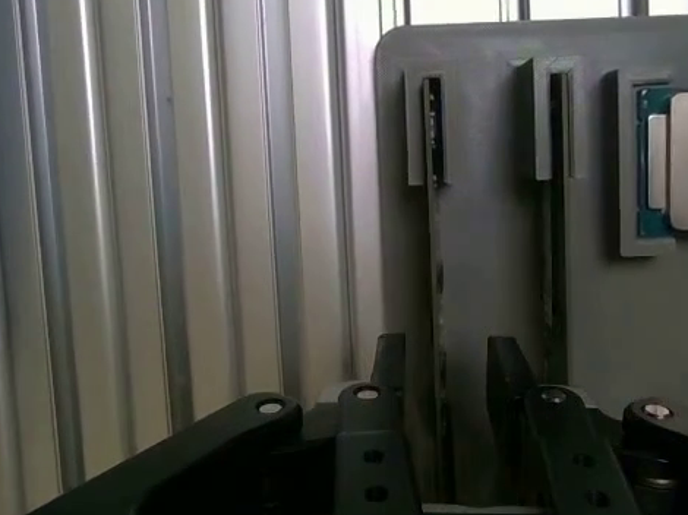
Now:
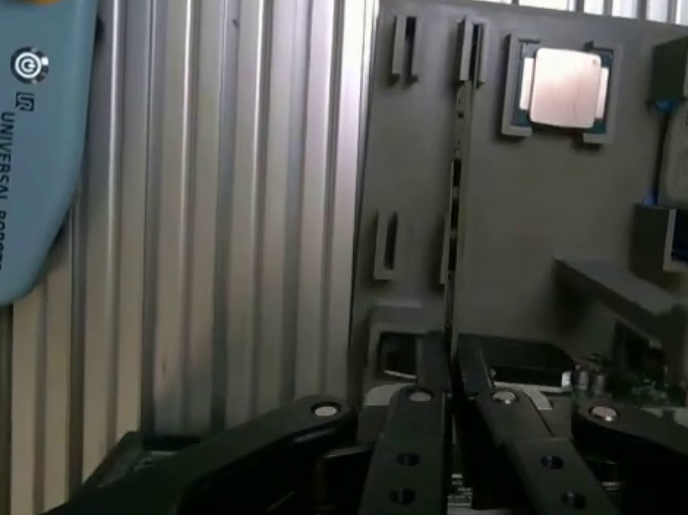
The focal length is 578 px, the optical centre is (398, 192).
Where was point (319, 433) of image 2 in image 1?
on the gripper
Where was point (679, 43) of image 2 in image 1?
out of view
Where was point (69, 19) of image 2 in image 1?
out of view
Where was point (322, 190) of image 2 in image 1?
[331, 363]
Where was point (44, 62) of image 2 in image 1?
out of view
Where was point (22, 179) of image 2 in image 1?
out of view
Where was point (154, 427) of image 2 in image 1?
out of view
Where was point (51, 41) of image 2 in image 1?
out of view
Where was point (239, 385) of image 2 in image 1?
out of view
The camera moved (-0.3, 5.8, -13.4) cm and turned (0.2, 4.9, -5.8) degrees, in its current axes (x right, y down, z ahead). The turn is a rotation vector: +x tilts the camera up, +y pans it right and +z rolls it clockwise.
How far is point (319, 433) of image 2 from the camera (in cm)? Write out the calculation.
In image 1: it moves with the camera, so can't triangulate
Depth ≈ 9.8 cm
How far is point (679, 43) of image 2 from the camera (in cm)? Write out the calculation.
In image 1: out of view, so can't triangulate
Depth ≈ 30.3 cm
